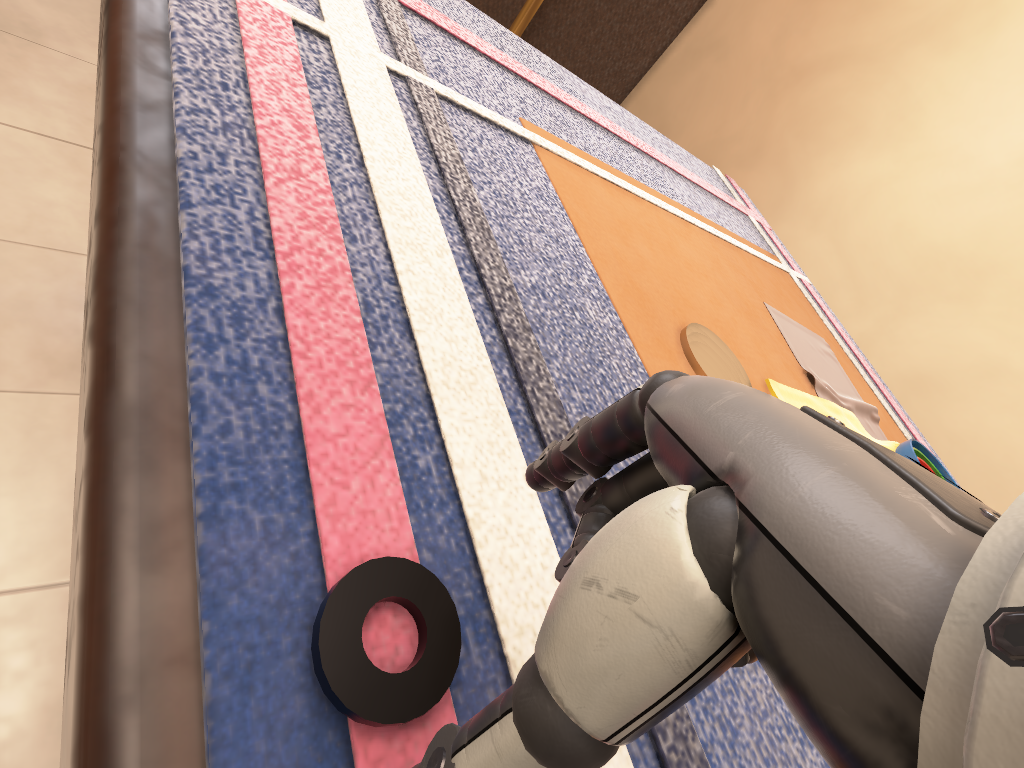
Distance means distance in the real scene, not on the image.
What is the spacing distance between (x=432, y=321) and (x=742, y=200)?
3.652ft

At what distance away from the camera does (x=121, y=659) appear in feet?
0.522

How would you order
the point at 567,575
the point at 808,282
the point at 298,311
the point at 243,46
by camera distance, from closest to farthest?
the point at 567,575, the point at 298,311, the point at 243,46, the point at 808,282

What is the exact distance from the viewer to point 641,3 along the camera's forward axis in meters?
1.852

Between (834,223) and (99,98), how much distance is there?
69.24 inches

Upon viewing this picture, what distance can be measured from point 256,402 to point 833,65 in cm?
199.1

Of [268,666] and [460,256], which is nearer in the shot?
[268,666]

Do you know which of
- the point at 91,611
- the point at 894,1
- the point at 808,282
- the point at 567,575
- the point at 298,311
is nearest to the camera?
the point at 567,575

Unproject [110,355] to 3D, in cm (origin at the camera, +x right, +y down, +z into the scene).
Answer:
(-15.8, -1.1, 20.6)

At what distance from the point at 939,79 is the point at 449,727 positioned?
193.0 centimetres

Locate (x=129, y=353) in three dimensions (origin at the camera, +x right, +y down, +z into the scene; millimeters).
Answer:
(-152, -12, 209)

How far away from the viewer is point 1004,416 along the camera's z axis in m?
1.254

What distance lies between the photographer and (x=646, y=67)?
2.079m

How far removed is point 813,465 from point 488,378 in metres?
0.250

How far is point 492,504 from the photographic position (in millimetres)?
260

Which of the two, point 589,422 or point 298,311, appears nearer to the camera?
point 589,422

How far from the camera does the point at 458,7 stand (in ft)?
2.257

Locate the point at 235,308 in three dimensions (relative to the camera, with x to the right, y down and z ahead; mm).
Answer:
(-125, -34, 238)

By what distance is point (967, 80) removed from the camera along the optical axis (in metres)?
1.346

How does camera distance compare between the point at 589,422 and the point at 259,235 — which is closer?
the point at 589,422

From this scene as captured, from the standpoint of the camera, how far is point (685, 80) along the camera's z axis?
1.966 meters

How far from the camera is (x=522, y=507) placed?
271mm

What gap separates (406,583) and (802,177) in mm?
1856
